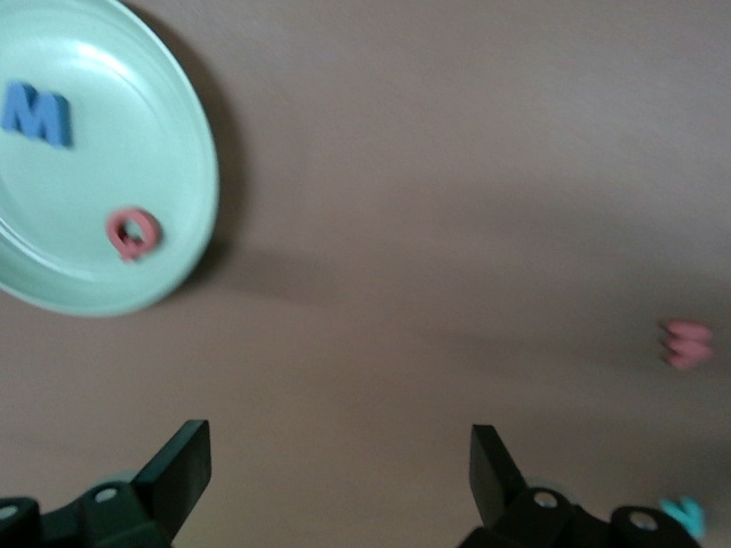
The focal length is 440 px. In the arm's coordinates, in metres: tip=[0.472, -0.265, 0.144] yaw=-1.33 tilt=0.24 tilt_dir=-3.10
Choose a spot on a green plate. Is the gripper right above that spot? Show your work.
Green plate: at (141, 151)
Spot straight below the gripper: (364, 297)
Gap right in the image ≈ -0.137 m
Gap up in the image ≈ 0.103 m
Image right, in the arm's axes = (cos(yaw), sin(yaw)) = (cos(-1.33), sin(-1.33)) = (0.238, -0.971)
Image up, in the arm's axes = (-sin(yaw), cos(yaw)) = (0.971, 0.238)
Move = gap right × image right + gap up × image up = -0.137 × (0.238, -0.971) + 0.103 × (0.971, 0.238) = (0.067, 0.158) m
Goal = tip + move = (0.472, -0.265) + (0.067, 0.158) = (0.539, -0.107) m
Length of the move = √(0.067² + 0.158²) = 0.172 m
Lined up (within 0.02 m)? 0.172 ≥ 0.02, so no
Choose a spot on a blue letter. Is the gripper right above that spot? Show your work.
Blue letter: at (37, 114)
Spot straight below the gripper: (364, 297)
Gap right in the image ≈ -0.194 m
Gap up in the image ≈ 0.126 m
Image right, in the arm's axes = (cos(yaw), sin(yaw)) = (cos(-1.33), sin(-1.33)) = (0.238, -0.971)
Image up, in the arm's axes = (-sin(yaw), cos(yaw)) = (0.971, 0.238)
Move = gap right × image right + gap up × image up = -0.194 × (0.238, -0.971) + 0.126 × (0.971, 0.238) = (0.076, 0.218) m
Goal = tip + move = (0.472, -0.265) + (0.076, 0.218) = (0.548, -0.047) m
Length of the move = √(0.076² + 0.218²) = 0.231 m
Lined up (within 0.02 m)? 0.231 ≥ 0.02, so no
